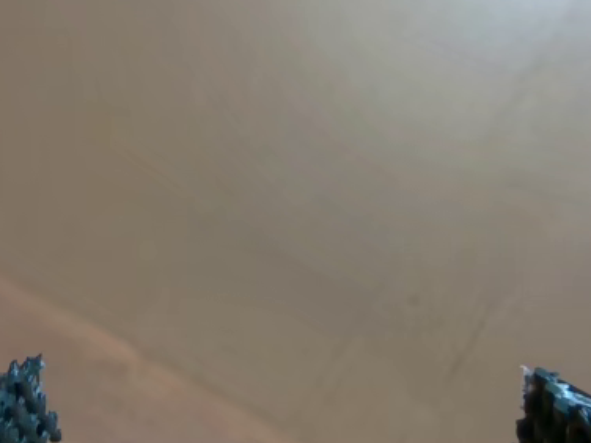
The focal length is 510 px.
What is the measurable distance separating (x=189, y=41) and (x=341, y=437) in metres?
0.537

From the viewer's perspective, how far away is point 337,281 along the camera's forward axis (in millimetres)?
650

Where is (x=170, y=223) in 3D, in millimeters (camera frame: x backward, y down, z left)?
(-625, 3, 153)

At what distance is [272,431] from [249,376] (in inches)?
2.87

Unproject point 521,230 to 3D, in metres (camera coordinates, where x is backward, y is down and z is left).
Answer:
(-0.658, 0.011, -0.289)

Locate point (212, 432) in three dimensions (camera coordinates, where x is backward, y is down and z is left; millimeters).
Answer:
(-563, 233, 91)

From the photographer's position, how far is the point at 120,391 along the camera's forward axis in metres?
0.535

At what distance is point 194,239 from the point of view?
0.629 meters

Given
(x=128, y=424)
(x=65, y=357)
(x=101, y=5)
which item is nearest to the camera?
(x=128, y=424)

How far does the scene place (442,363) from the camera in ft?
2.211

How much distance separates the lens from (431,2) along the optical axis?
612 millimetres

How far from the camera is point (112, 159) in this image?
0.610m

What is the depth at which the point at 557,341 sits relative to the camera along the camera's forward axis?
681mm

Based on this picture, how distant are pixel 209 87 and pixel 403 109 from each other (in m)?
0.236

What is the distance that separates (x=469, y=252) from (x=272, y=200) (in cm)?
26.0

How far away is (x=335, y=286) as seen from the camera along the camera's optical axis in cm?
65.0

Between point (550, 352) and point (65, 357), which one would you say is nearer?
point (65, 357)

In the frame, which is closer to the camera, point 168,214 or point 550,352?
point 168,214

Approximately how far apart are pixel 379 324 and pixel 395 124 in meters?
0.254

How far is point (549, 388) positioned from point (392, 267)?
568mm

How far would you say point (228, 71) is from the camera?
60.6 cm

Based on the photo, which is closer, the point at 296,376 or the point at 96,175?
the point at 96,175

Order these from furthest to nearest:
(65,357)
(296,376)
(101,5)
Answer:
(296,376) > (101,5) > (65,357)
